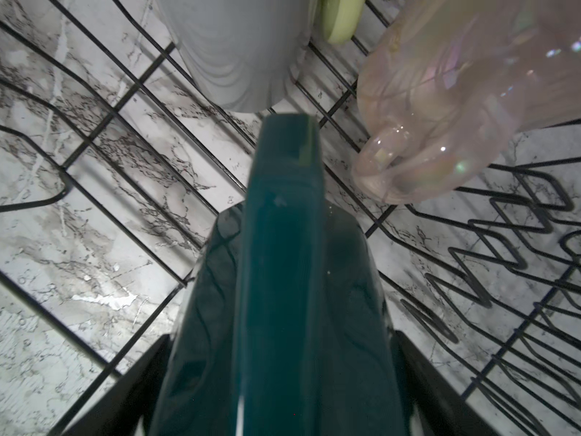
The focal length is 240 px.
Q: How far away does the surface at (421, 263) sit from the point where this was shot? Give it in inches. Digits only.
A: 8.6
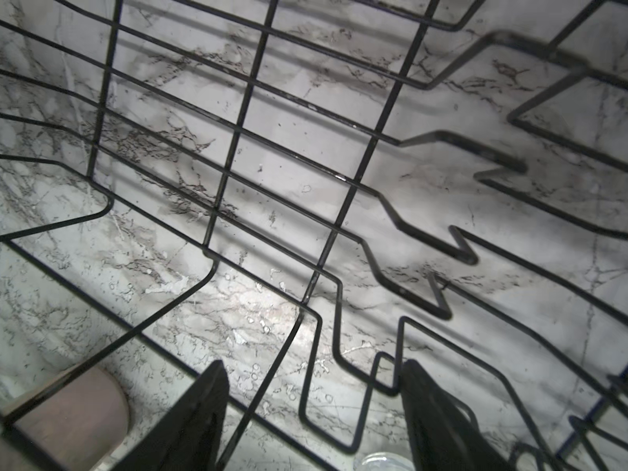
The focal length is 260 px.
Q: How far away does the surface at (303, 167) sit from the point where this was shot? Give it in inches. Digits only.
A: 6.8
